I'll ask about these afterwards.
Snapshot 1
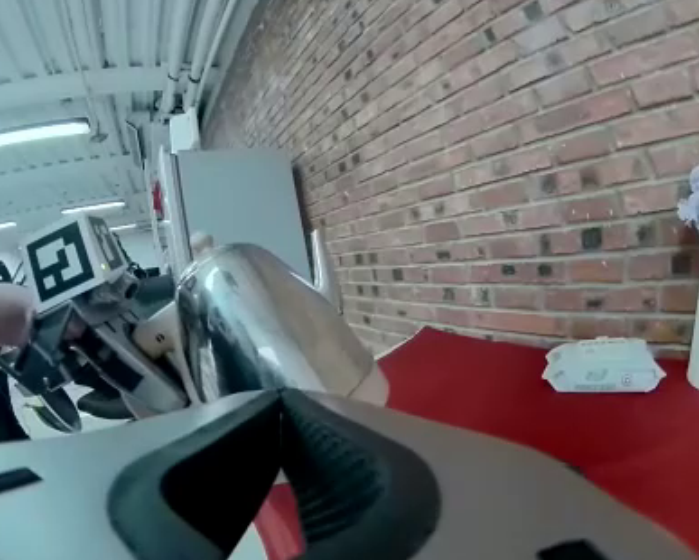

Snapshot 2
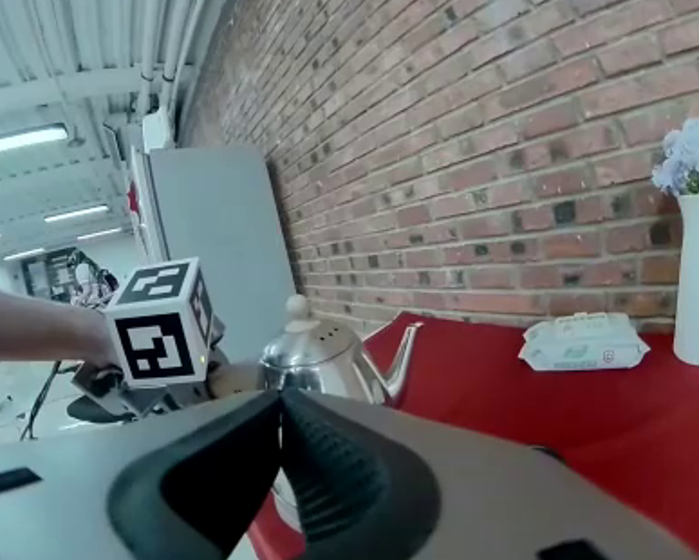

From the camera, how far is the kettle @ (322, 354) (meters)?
0.236 m
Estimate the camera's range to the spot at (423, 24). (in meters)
0.508 m
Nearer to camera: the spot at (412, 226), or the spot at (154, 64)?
the spot at (412, 226)
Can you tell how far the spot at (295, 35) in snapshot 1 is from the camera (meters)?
0.947 m
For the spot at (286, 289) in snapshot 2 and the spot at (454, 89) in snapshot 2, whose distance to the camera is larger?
the spot at (286, 289) in snapshot 2
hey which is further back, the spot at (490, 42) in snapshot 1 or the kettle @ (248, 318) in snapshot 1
the spot at (490, 42) in snapshot 1
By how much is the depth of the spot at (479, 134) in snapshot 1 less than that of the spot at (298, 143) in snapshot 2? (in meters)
0.389 m
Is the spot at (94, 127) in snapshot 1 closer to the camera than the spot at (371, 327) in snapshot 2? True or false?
false
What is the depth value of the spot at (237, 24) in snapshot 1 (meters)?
1.226 m
